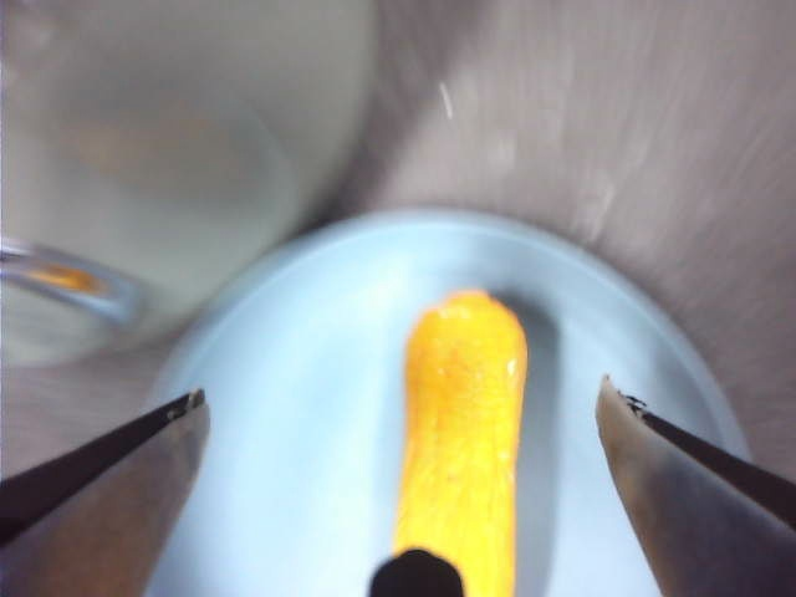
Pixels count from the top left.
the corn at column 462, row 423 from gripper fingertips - 4 centimeters
